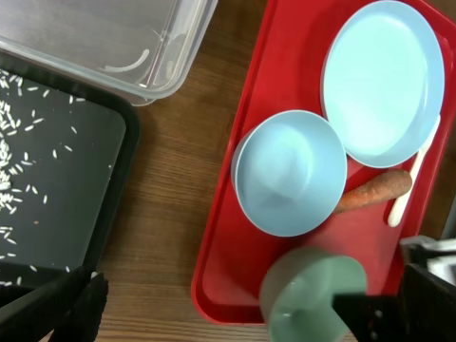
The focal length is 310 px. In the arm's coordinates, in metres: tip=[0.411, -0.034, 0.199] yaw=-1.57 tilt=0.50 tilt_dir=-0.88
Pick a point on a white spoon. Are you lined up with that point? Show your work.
White spoon: pixel (396, 214)
Where the gripper would land: (163, 177)
Gap right in the image ≈ 0.295 m
Gap up in the image ≈ -0.063 m
Image right, in the arm's axes = (cos(yaw), sin(yaw)) = (cos(-1.57), sin(-1.57)) = (0.001, -1.000)
Image up, in the arm's axes = (-sin(yaw), cos(yaw)) = (1.000, 0.001)
Move = gap right × image right + gap up × image up = 0.295 × (0.001, -1.000) + (-0.063) × (1.000, 0.001) = (-0.063, -0.295) m
New position = tip + move = (0.411, -0.034) + (-0.063, -0.295) = (0.348, -0.329) m
Length of the move = √((-0.063)² + (-0.295)²) = 0.302 m
Lined up (within 0.02 m)? 0.302 ≥ 0.02, so no
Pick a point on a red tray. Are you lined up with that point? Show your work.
Red tray: pixel (239, 252)
Where the gripper would land: (163, 177)
Gap right in the image ≈ 0.077 m
Gap up in the image ≈ -0.085 m
Image right, in the arm's axes = (cos(yaw), sin(yaw)) = (cos(-1.57), sin(-1.57)) = (0.001, -1.000)
Image up, in the arm's axes = (-sin(yaw), cos(yaw)) = (1.000, 0.001)
Move = gap right × image right + gap up × image up = 0.077 × (0.001, -1.000) + (-0.085) × (1.000, 0.001) = (-0.085, -0.077) m
New position = tip + move = (0.411, -0.034) + (-0.085, -0.077) = (0.326, -0.111) m
Length of the move = √((-0.085)² + (-0.077)²) = 0.115 m
Lined up (within 0.02 m)? 0.115 ≥ 0.02, so no
